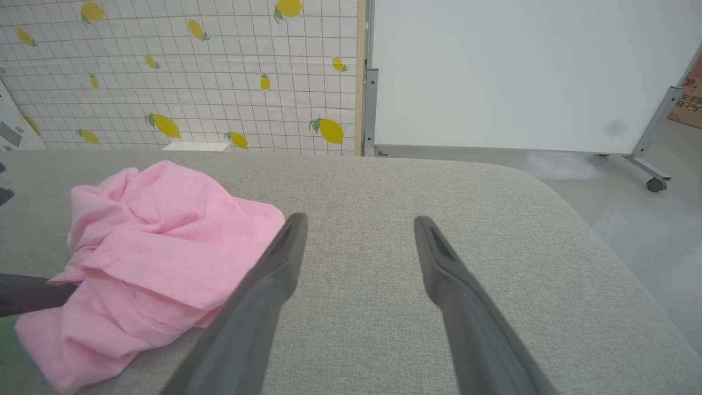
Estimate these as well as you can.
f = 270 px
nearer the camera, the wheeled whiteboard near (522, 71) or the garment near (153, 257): The garment
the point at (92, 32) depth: 78.1 cm
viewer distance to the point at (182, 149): 95.4 cm
